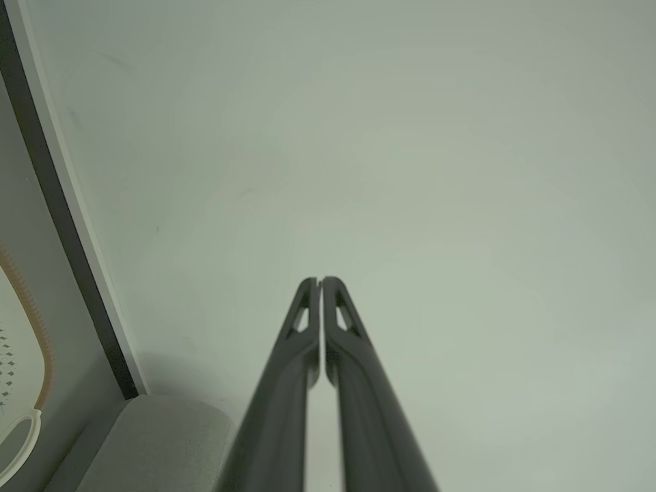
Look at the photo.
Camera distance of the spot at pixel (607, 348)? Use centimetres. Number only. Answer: 75.7
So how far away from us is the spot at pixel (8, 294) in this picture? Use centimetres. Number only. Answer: 36.9
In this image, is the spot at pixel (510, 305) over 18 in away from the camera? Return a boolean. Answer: true
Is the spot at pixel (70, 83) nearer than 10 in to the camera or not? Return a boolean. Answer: false
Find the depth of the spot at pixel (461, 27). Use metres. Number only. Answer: 0.495
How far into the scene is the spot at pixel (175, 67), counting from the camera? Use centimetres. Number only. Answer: 50.6
